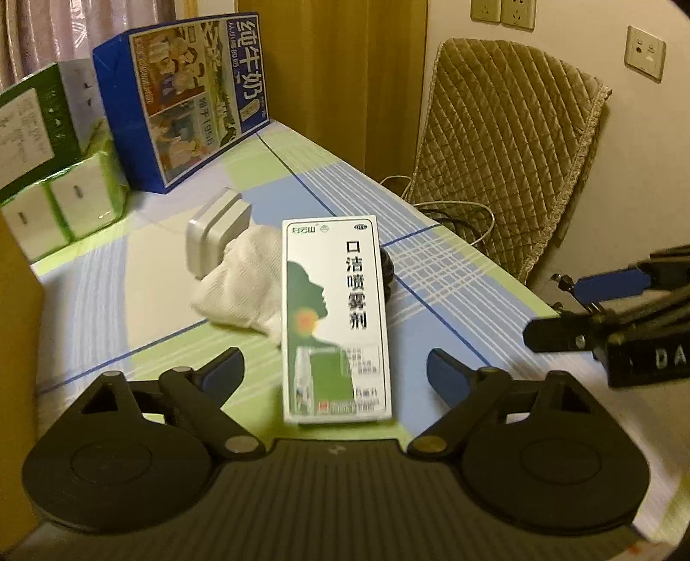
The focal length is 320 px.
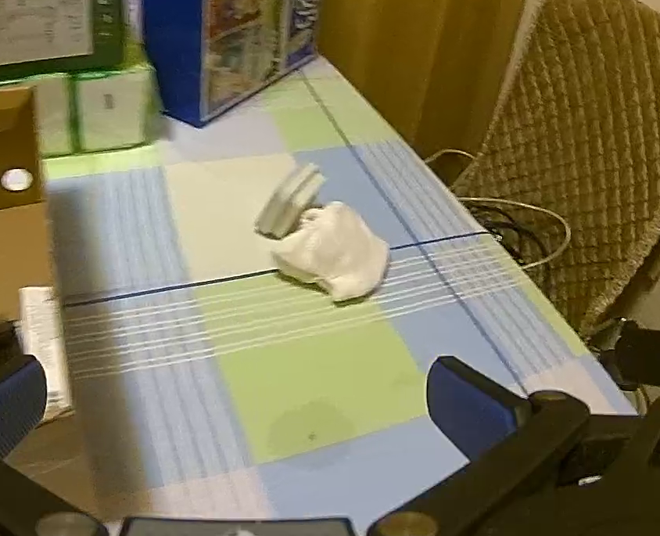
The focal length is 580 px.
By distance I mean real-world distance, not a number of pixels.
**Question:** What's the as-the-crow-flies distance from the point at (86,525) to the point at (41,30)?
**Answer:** about 54.8 cm

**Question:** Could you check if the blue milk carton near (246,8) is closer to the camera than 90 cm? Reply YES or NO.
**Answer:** YES

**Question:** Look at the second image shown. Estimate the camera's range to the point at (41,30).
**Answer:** about 47.7 cm

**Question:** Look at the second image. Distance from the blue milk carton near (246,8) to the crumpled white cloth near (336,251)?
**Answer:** about 33.3 cm

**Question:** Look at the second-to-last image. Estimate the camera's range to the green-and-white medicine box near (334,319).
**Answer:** about 16.7 cm

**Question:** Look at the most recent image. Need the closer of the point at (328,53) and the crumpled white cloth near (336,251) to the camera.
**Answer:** the crumpled white cloth near (336,251)

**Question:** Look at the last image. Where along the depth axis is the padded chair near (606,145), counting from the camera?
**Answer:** about 86.6 cm

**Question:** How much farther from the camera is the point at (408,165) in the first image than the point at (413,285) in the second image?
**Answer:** 40.3 cm

